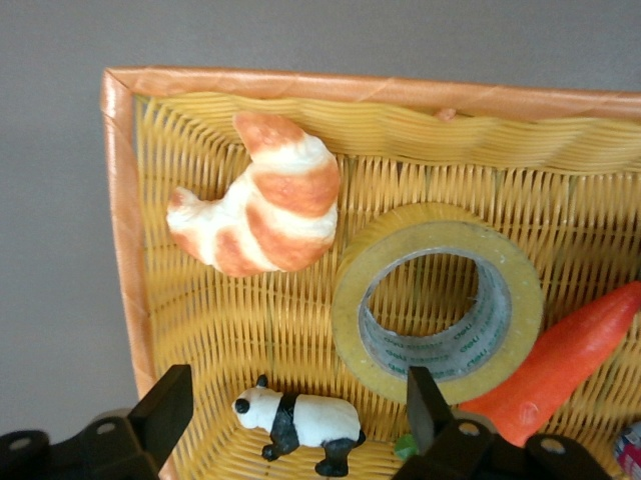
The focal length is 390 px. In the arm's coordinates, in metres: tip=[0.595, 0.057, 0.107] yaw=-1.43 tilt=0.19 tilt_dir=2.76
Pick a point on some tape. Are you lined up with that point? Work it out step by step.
Tape: pixel (346, 311)
Going straight down, the gripper lands at: (323, 297)
Error right in the picture: about 0.017 m
Error up in the picture: about 0.012 m, after correcting for the viewing angle (in raw pixels, the point is below the landing spot)
Picture right, in the arm's axes = (cos(yaw), sin(yaw)) = (cos(-1.43), sin(-1.43)) = (0.140, -0.990)
Picture up, in the arm's axes = (-sin(yaw), cos(yaw)) = (0.990, 0.140)
Move = error right * picture right + error up * picture up = 0.017 * (0.140, -0.990) + 0.012 * (0.990, 0.140) = (0.014, -0.015) m
Goal = tip + move = (0.595, 0.057) + (0.014, -0.015) = (0.609, 0.042) m
Length of the move = sqrt(0.014^2 + (-0.015)^2) = 0.021 m
Lined up (within 0.02 m)? 0.021 >= 0.02, so no
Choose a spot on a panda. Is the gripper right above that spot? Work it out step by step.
Panda: pixel (300, 419)
Going straight down, the gripper lands at: (323, 297)
Error right in the picture: about -0.014 m
Error up in the picture: about -0.078 m
Picture right, in the arm's axes = (cos(yaw), sin(yaw)) = (cos(-1.43), sin(-1.43)) = (0.140, -0.990)
Picture up, in the arm's axes = (-sin(yaw), cos(yaw)) = (0.990, 0.140)
Move = error right * picture right + error up * picture up = -0.014 * (0.140, -0.990) + (-0.078) * (0.990, 0.140) = (-0.079, 0.003) m
Goal = tip + move = (0.595, 0.057) + (-0.079, 0.003) = (0.516, 0.060) m
Length of the move = sqrt((-0.079)^2 + 0.003^2) = 0.079 m
Lined up (within 0.02 m)? 0.079 >= 0.02, so no
